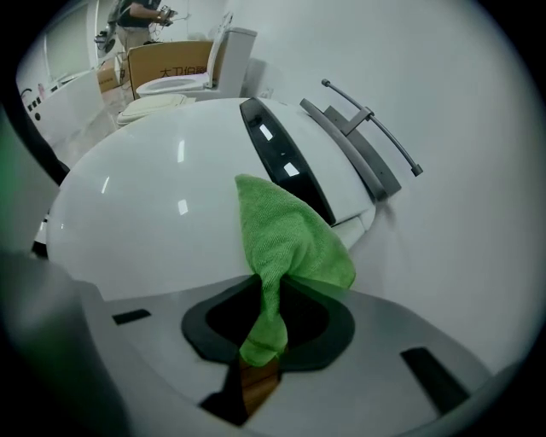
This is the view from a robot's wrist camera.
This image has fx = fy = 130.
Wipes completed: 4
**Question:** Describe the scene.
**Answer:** A gripper holds a cloth above a glossy white toilet with a closed lid, beside a white wall with a metal holder on it. In the background are another toilet, a cardboard box and a person standing in a bright room.

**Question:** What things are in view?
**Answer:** Cloth, gripper, toilets, cardboard box, wall-mounted holder, person

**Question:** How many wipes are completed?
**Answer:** 4 wipes have been completed.

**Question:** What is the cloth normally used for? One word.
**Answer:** Cleaning

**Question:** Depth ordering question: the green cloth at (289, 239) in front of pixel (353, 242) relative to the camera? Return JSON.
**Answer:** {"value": true}

